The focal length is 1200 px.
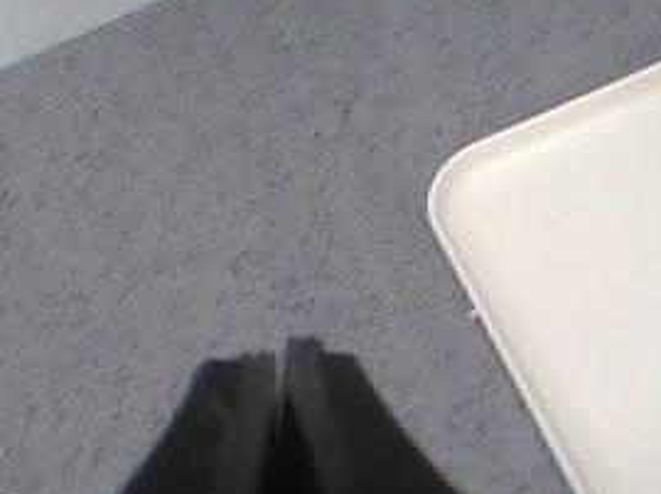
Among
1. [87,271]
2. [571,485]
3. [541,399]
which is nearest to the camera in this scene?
[571,485]

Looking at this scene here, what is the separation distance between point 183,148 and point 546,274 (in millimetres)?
192

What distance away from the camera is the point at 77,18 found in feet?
2.118

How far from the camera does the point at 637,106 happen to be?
1.775 feet

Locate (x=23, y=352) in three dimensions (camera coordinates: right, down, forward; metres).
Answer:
(-0.140, 0.048, 0.550)

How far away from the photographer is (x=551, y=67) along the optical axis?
1.861 feet

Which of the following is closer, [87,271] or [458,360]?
[458,360]

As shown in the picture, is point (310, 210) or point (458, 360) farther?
point (310, 210)

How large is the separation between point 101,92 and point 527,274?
249 millimetres

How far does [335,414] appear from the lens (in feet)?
0.336

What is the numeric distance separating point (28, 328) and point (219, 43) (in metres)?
0.180

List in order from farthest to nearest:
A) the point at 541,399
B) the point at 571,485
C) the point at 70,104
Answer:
1. the point at 70,104
2. the point at 541,399
3. the point at 571,485

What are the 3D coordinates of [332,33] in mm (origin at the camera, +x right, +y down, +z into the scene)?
(1, -110, 611)

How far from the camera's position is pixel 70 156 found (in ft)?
1.992

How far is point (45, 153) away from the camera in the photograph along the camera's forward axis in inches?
24.04

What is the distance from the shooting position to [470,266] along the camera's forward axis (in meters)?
0.518

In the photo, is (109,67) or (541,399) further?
(109,67)

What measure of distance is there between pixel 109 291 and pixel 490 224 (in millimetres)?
177

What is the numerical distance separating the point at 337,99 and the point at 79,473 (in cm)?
21.3

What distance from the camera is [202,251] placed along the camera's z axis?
557mm

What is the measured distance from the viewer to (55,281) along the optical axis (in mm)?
568

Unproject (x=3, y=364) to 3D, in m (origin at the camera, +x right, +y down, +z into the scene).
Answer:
(-0.149, 0.054, 0.549)

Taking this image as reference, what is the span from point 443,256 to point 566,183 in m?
0.063
